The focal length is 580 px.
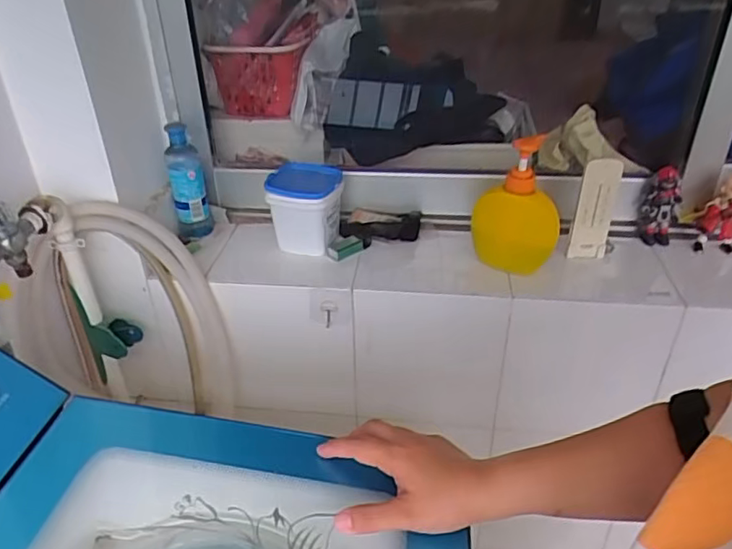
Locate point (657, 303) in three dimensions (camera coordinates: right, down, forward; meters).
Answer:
(0.357, 0.035, 0.717)

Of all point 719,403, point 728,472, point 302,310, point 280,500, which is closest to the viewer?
point 728,472

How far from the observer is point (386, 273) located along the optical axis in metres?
0.847

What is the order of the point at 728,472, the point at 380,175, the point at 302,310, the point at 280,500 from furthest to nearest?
the point at 380,175, the point at 302,310, the point at 280,500, the point at 728,472

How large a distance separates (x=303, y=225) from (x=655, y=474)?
1.725 ft

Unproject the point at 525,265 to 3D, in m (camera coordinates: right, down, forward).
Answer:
(0.207, -0.012, 0.755)

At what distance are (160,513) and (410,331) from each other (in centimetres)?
38.5

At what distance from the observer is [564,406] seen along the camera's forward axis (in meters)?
0.808

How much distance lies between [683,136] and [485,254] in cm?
31.4

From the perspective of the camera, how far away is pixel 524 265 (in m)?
0.755

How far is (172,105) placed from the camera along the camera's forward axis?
0.806 metres

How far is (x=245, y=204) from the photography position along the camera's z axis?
88.2 centimetres

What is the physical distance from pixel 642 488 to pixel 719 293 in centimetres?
57.4

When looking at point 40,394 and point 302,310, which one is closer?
point 40,394

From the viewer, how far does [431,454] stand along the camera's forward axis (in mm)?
468

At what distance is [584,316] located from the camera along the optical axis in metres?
0.733

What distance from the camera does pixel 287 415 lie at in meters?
0.865

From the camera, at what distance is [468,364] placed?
0.795 meters

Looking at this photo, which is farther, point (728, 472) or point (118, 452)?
point (118, 452)

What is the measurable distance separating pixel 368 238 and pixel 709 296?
50.7 cm

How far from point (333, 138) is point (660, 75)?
1.976ft

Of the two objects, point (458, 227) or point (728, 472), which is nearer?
point (728, 472)

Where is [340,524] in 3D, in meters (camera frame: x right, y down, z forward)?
(-0.020, 0.195, 0.448)
